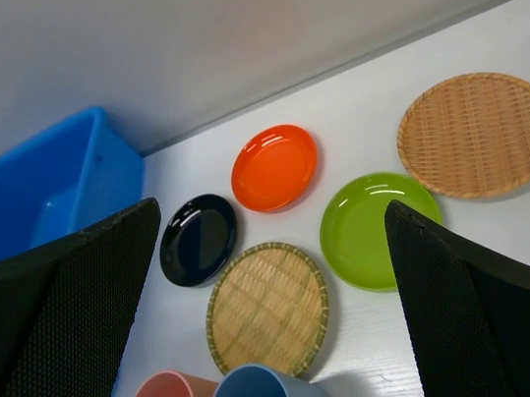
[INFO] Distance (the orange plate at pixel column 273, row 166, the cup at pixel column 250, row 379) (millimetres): 316
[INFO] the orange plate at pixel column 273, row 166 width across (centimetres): 15.0
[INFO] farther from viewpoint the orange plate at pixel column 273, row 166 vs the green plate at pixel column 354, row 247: orange plate
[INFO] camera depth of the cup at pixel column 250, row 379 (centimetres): 36.6
